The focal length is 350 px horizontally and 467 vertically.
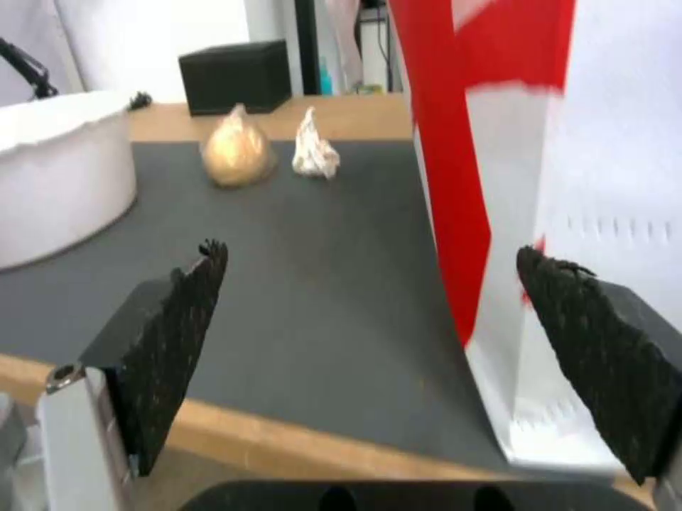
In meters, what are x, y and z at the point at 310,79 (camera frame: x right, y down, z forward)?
(-0.084, -0.345, 0.913)

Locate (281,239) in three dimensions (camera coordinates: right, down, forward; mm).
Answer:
(-61, -11, 351)

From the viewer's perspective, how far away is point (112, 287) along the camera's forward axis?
12.47 inches

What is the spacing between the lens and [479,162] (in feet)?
0.502

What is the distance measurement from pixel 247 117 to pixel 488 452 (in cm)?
38.9

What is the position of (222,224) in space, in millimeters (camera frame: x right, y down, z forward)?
(-132, -24, 381)

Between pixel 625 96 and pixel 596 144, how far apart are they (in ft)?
0.045

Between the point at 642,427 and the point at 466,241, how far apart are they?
104 mm

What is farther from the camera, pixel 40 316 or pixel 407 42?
pixel 40 316

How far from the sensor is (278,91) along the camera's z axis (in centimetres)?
75.6

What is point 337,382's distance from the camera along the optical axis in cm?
22.4

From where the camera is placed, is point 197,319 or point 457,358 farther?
point 457,358

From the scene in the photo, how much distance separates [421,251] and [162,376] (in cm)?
26.0

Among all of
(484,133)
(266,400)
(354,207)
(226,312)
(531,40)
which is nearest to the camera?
(531,40)

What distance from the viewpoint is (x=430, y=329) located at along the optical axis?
24.6 cm

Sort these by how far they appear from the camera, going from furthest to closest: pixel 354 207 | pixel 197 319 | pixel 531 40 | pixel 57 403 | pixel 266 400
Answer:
1. pixel 354 207
2. pixel 266 400
3. pixel 531 40
4. pixel 197 319
5. pixel 57 403

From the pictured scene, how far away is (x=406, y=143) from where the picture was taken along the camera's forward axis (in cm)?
50.6

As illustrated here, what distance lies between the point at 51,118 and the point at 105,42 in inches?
21.56

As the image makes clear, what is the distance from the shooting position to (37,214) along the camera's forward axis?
0.336 m

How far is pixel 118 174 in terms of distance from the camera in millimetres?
395

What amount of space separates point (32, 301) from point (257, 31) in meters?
0.665

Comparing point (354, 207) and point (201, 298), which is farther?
point (354, 207)

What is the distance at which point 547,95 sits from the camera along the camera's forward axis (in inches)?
4.89
